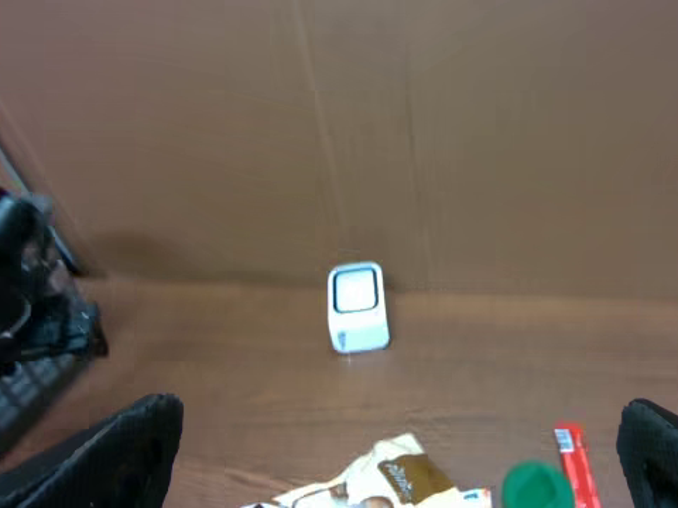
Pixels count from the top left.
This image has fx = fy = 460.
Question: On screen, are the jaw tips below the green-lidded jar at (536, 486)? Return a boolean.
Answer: False.

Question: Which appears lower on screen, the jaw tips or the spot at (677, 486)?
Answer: In the picture, the spot at (677, 486) appears lower than the jaw tips.

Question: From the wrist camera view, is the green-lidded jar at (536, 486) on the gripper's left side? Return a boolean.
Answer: False

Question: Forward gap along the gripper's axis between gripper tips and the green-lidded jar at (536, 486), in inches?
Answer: 9 inches more.

